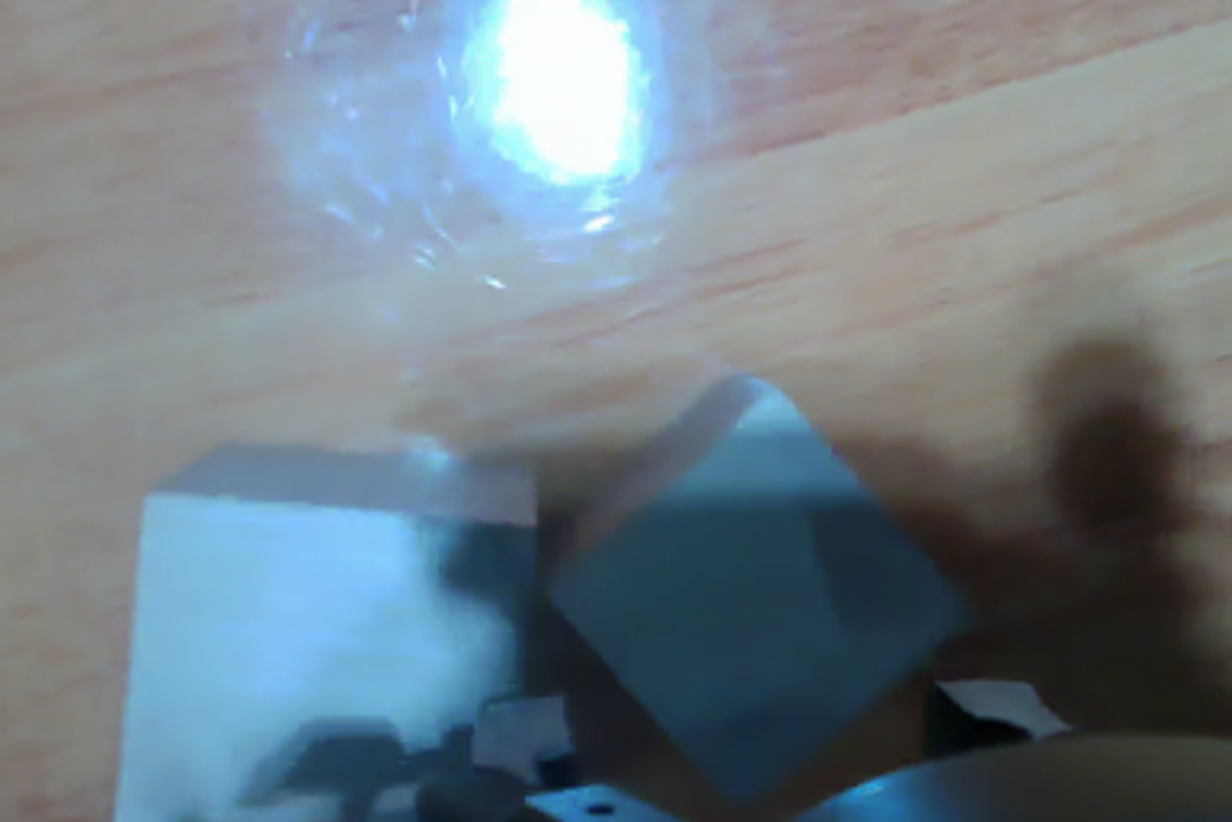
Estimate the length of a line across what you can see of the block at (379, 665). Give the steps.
Actual size ≈ 6.4 cm
Edges: (133, 643), (516, 678)
Apparent size = √((516 − 133)² + (678 − 643)²) = 385 px
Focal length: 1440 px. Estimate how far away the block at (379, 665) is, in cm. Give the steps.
Distance from the camera = focal length × actual size / apparent size = 1440 × 6.4 / 385 = 23.9 cm
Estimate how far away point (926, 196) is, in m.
0.30
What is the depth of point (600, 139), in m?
0.30
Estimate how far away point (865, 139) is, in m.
0.30
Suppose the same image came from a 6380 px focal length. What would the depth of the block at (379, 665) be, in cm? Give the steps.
Distance from the camera = focal length × actual size / apparent size = 6380 × 6.4 / 385 = 106.1 cm
